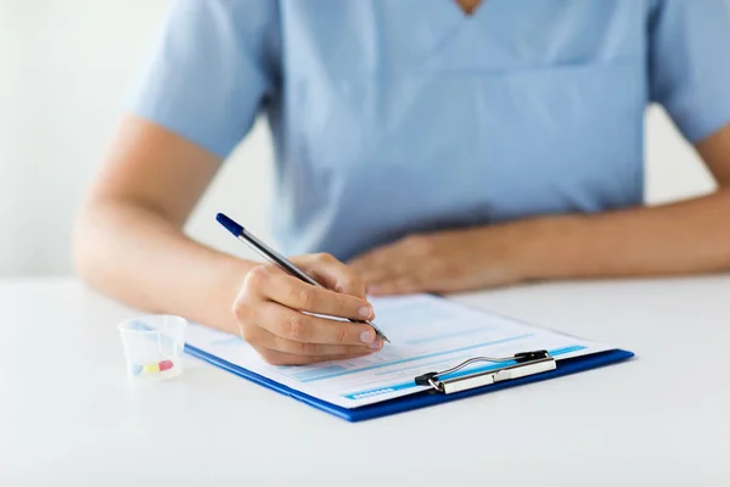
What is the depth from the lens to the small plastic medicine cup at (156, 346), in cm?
107.9
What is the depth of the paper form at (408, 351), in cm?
110.5
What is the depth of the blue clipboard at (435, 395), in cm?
103.1
